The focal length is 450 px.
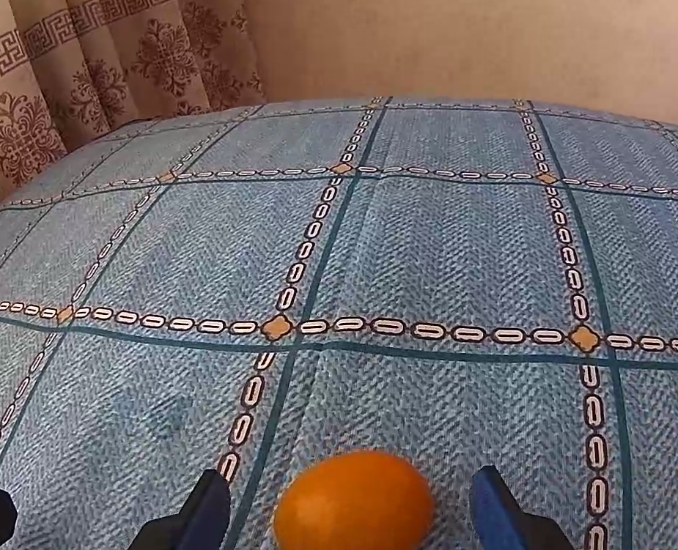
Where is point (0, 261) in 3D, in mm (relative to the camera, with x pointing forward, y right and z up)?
(276, -258, 24)

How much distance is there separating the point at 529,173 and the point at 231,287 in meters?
0.185

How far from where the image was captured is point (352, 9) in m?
0.867

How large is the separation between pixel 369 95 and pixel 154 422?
3.198 ft

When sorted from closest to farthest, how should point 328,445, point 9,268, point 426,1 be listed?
point 328,445 < point 9,268 < point 426,1

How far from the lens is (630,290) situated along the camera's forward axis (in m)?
0.170

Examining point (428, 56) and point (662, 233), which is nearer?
point (662, 233)

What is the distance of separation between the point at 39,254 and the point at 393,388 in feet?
0.851

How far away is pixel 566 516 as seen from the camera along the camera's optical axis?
4.30 inches

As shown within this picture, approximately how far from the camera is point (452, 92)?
0.939m

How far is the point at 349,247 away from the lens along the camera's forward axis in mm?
217

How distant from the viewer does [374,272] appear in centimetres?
19.8

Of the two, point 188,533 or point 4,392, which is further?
point 4,392

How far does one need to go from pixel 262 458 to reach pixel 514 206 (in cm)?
17.7

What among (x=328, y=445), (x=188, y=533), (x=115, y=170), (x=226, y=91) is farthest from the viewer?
(x=226, y=91)

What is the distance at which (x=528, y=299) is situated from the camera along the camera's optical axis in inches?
6.91

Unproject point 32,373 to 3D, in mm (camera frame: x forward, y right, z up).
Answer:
(185, -155, -42)

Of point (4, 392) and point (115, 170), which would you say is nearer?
point (4, 392)

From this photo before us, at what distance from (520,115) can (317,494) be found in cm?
33.2

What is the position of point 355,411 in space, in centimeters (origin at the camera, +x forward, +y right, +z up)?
(15.2, 0.6, -4.7)

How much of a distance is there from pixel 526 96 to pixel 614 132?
2.263 feet

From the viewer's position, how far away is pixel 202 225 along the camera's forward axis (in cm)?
24.9

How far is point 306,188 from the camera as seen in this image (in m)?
0.264
